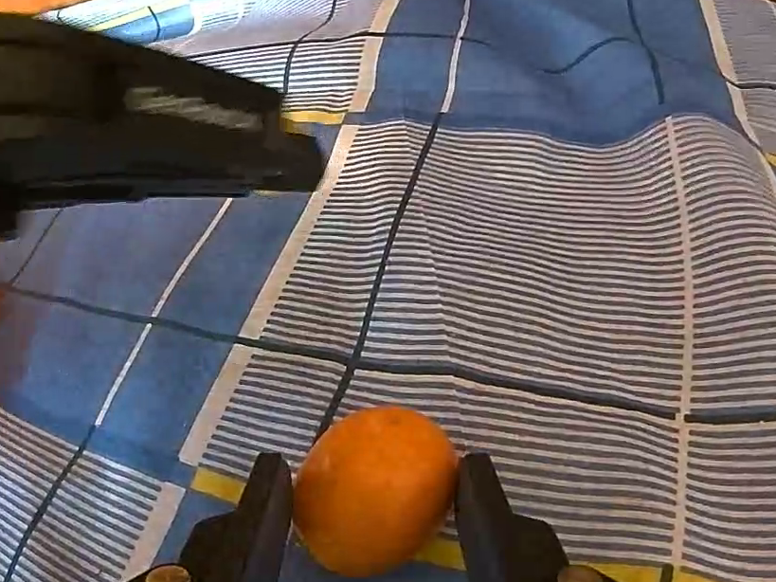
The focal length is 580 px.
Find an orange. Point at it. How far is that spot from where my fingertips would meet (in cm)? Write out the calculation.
Where the fingertips would meet: pixel (376, 473), depth ≈ 12.9 cm
Orange: pixel (375, 483), depth ≈ 11.4 cm
Forward = object depth − fingertip depth = 11.4 − 12.9 = -1.5 cm
Right of the fingertips ≈ 0.0 cm
Down from the fingertips ≈ -0.2 cm
Total distance = √(forward² + right² + down²) = √((-1.5)² + 0.0² + (-0.2)²) = 1.5 cm
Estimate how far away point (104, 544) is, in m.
0.145
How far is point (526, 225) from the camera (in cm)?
18.0
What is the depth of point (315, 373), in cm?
16.8
